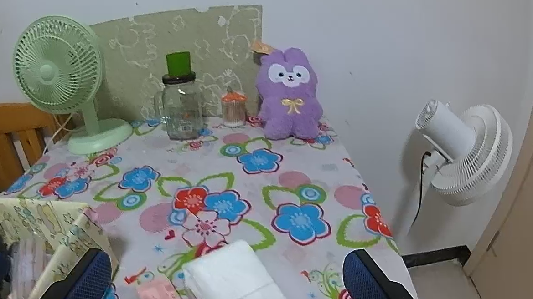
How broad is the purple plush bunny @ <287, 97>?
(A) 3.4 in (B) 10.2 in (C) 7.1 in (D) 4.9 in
D
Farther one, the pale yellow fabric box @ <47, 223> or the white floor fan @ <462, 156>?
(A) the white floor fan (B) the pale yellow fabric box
A
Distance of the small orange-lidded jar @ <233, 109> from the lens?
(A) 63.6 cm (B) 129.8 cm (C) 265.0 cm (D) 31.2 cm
A
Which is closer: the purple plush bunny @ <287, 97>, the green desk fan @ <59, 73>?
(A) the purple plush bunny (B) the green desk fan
B
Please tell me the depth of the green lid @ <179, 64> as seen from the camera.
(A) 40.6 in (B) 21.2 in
B
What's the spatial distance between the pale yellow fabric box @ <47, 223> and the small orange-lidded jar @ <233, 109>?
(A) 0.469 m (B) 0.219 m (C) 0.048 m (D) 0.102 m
A
